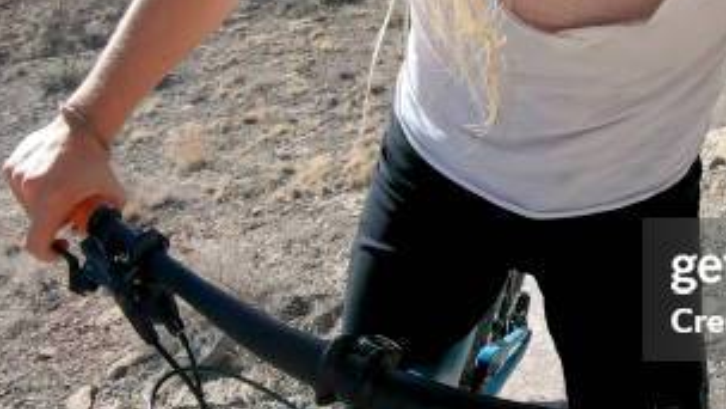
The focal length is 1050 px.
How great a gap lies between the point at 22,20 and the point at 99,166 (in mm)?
13024

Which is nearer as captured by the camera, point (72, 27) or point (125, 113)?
point (125, 113)

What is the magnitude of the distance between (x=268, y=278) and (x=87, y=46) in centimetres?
743

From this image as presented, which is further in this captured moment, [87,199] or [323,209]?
[323,209]

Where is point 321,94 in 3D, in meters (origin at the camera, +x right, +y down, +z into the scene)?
(-0.29, -0.78, 7.59)

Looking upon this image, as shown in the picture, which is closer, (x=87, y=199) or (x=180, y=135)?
(x=87, y=199)

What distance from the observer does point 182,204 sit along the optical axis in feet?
19.9

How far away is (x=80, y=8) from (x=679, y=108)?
12507 millimetres

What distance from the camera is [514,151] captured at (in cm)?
173

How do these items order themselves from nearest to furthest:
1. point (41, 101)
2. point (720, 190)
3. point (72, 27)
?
point (720, 190), point (41, 101), point (72, 27)

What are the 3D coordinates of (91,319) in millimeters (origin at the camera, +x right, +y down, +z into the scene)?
(-1149, 487, 4776)

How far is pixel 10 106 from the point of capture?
9775 mm

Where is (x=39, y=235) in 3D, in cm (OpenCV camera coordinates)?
(-44, 4, 154)

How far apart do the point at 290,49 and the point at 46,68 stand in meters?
2.99

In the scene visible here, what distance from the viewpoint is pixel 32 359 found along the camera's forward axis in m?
4.63

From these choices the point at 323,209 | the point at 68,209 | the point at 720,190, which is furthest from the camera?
the point at 323,209

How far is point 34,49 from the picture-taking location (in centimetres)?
1182

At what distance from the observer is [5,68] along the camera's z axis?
1142 cm

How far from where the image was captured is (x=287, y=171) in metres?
6.08

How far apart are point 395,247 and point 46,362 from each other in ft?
10.0

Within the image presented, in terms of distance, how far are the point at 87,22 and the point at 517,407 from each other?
11.7m

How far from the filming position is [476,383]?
233cm

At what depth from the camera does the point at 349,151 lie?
20.0 feet
